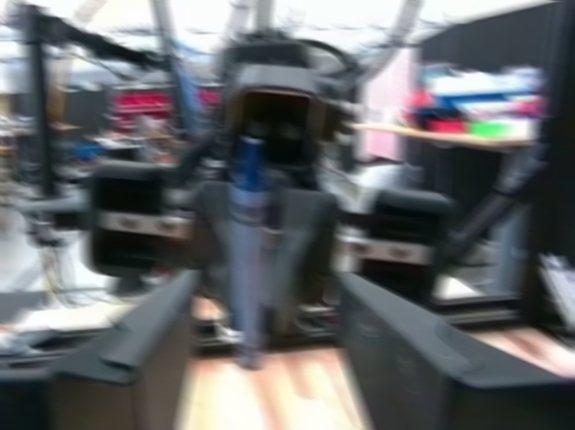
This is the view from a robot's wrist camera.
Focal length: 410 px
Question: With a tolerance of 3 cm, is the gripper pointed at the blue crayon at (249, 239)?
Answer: Yes.

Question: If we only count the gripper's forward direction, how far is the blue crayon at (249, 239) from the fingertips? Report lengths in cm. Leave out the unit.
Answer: 0.6

